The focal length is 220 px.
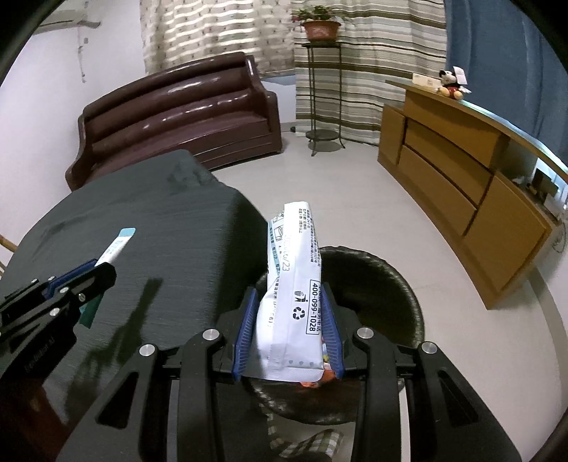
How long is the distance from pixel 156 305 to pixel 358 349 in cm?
16.1

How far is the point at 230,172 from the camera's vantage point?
1.587 m

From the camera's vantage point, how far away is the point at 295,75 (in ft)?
5.504

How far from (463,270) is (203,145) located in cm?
183.1

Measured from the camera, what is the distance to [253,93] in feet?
5.284

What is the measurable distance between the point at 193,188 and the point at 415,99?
1155 millimetres

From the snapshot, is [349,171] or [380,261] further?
[349,171]

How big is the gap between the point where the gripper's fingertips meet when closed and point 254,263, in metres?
0.158

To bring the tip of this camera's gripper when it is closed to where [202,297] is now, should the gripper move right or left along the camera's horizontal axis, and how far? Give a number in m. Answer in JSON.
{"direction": "left", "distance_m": 0.068}

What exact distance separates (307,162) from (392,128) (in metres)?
0.693

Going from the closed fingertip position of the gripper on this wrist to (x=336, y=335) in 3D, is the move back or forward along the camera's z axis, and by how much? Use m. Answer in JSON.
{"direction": "back", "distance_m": 0.052}

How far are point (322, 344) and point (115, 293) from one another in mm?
202

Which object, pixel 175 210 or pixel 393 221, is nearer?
pixel 175 210

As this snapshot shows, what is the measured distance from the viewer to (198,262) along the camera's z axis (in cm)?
18.5

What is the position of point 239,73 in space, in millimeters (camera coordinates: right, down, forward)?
(-451, -1558, 1590)

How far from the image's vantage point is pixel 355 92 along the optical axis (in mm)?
1501

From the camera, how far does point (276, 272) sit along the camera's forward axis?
11.1 cm

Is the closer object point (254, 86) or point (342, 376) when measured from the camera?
point (342, 376)

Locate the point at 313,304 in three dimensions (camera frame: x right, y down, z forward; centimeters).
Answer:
(1.3, 3.2, 10.2)

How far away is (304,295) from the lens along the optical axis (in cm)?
10.2

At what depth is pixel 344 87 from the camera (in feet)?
4.926

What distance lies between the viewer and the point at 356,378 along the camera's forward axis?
6.1cm

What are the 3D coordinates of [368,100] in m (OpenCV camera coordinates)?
(0.690, -1.185, 1.501)

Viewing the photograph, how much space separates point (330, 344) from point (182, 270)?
0.494ft

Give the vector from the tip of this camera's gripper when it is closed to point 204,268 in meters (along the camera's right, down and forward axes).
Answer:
(-0.074, -0.010, 0.051)

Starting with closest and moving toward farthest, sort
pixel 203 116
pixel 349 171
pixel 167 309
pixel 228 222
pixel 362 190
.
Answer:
pixel 167 309
pixel 228 222
pixel 362 190
pixel 349 171
pixel 203 116

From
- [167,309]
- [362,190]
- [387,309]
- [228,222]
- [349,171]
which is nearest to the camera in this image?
[167,309]
